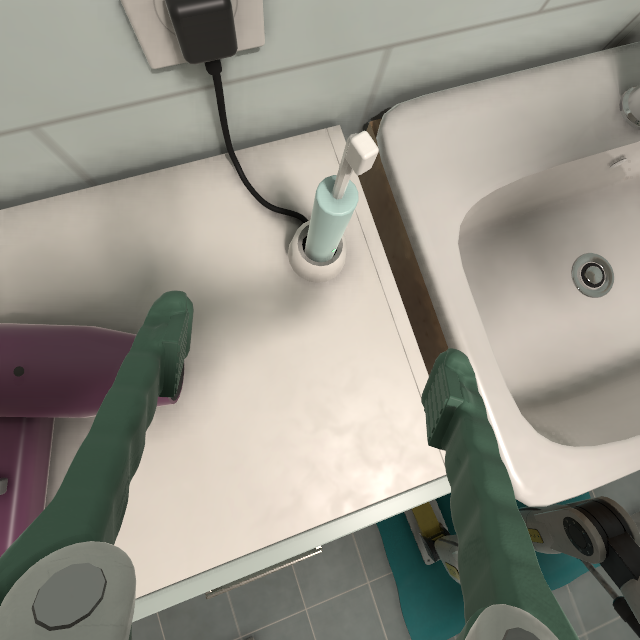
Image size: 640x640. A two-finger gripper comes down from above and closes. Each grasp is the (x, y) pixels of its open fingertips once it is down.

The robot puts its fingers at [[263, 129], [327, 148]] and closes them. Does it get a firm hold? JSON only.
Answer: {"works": false, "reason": "misses"}

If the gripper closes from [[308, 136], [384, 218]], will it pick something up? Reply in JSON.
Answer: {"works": true}

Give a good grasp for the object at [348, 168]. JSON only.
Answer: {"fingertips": [[319, 166], [382, 188]]}

